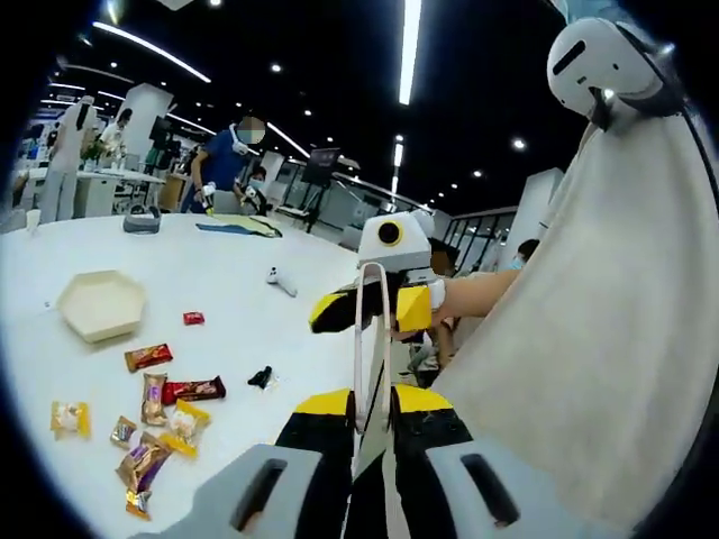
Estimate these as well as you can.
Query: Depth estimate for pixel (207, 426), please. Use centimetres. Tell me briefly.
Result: Looks like 19.9 cm.
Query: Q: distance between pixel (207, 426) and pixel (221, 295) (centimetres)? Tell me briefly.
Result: Roughly 36.5 cm in a straight line.
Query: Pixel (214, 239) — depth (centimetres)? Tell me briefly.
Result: Its depth is about 84.9 cm.
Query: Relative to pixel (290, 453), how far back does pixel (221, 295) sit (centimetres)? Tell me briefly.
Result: 44.7 cm behind.
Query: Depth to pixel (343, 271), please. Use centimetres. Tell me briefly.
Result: Somewhere near 120.2 cm.
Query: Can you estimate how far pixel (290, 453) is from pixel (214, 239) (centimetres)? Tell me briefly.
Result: My estimate is 103.3 cm.
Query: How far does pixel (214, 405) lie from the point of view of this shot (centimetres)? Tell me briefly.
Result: 23.3 cm, roughly.
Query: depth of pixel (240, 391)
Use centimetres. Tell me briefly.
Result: Estimated at 28.3 cm.
